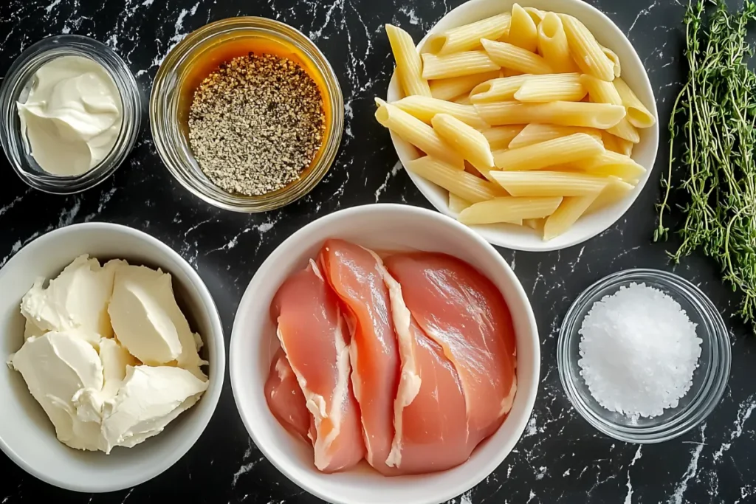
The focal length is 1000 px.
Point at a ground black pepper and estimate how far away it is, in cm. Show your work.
Position in the image: (255, 124)
Opposite edges: (221, 187), (290, 60)
Size in the image = sqrt((290 - 221)**2 + (187 - 60)**2) = 145 px
True size ~ 6.0 cm
Depth = focal length * true size / size in the image = 1000 * 6.0 / 145 = 41.4 cm
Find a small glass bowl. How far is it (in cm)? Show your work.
Position in the image: (187, 80)
Opposite edges: (156, 77), (339, 142)
Size in the image = sqrt((339 - 156)**2 + (142 - 77)**2) = 194 px
True size ~ 8.0 cm
Depth = focal length * true size / size in the image = 1000 * 8.0 / 194 = 41.2 cm
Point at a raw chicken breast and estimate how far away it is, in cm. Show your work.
Position in the image: (367, 342)
Opposite edges: (351, 244), (389, 473)
Size in the image = sqrt((389 - 351)**2 + (473 - 244)**2) = 232 px
True size ~ 8.9 cm
Depth = focal length * true size / size in the image = 1000 * 8.9 / 232 = 38.4 cm
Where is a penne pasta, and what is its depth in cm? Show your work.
Position in the image: (553, 114)
Opposite edges: (475, 108), (624, 115)
Size in the image = sqrt((624 - 475)**2 + (115 - 108)**2) = 149 px
True size ~ 5.9 cm
Depth = focal length * true size / size in the image = 1000 * 5.9 / 149 = 39.6 cm
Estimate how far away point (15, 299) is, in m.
0.40
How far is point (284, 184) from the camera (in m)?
0.41
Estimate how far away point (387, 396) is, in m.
0.39
